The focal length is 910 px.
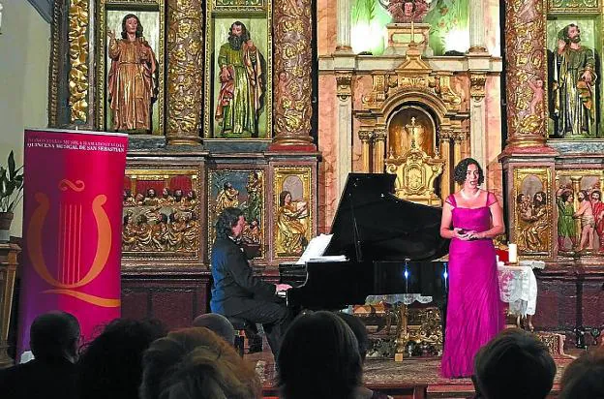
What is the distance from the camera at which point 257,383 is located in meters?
2.42

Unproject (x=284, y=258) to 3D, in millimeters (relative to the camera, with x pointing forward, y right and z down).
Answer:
(12531, -246, 806)

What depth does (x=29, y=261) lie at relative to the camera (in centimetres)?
783

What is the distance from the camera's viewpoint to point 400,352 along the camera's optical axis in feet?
33.8

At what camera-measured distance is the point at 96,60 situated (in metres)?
12.9

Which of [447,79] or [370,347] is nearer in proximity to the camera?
[370,347]

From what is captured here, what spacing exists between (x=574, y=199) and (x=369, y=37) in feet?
12.5

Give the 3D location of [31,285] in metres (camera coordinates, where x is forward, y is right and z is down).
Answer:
(7.85, -2.33, 0.74)

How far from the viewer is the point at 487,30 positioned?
1341 cm

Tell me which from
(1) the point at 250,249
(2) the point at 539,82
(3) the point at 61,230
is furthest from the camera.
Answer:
(2) the point at 539,82

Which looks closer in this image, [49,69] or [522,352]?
[522,352]

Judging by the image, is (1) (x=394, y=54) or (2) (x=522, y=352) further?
(1) (x=394, y=54)

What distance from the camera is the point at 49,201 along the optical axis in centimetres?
789

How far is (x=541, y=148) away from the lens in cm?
1263

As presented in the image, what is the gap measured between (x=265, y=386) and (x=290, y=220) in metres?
6.07

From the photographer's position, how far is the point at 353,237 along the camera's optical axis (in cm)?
916

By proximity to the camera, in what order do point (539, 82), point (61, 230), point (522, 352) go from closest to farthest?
point (522, 352) < point (61, 230) < point (539, 82)

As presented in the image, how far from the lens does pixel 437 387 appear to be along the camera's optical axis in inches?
285

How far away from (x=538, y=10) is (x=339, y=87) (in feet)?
10.0

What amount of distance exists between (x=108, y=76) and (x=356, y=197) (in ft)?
17.3

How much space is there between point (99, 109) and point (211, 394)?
11101 millimetres

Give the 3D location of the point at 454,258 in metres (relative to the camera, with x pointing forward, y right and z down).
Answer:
(8.16, 1.37, 0.53)

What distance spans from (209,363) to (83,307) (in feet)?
19.6
